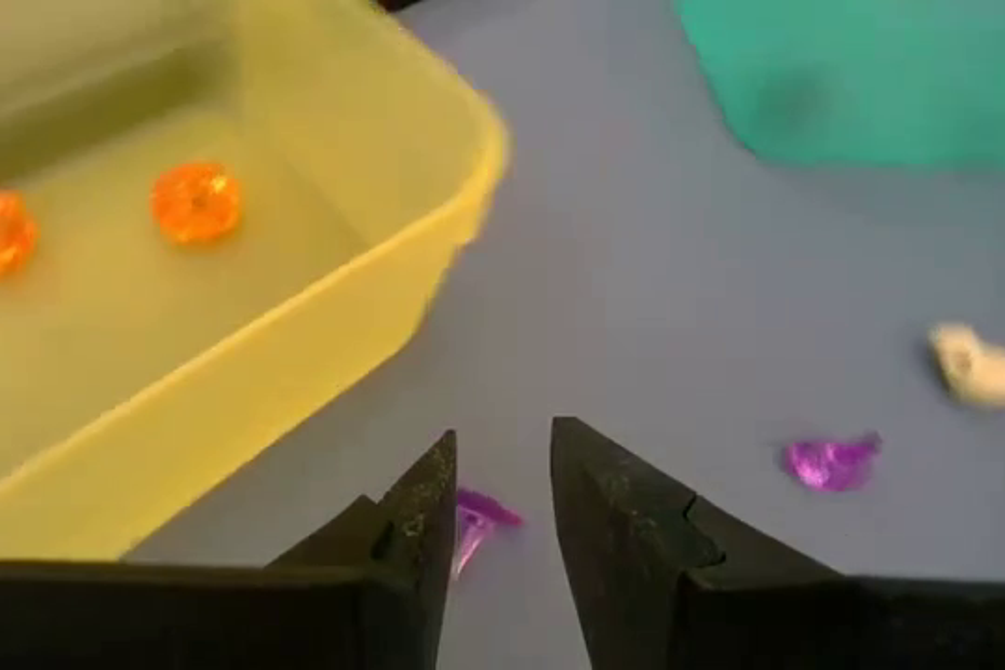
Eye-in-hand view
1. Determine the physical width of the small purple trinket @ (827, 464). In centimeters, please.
1.4 centimeters
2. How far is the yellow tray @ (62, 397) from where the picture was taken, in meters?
0.148 meters
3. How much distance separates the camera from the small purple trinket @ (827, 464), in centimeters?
16.6 centimeters
